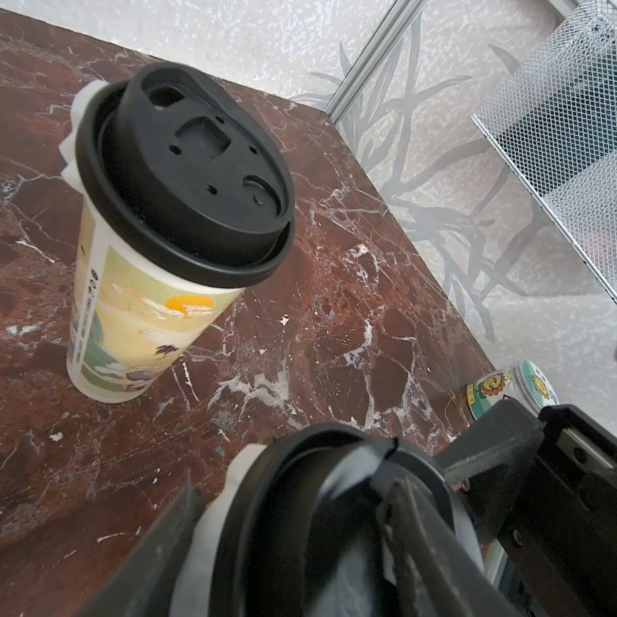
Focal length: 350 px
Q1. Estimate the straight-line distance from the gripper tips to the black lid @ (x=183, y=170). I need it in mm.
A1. about 103 mm

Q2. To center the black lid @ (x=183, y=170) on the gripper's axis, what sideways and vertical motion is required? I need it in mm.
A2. 38 mm left / 74 mm up

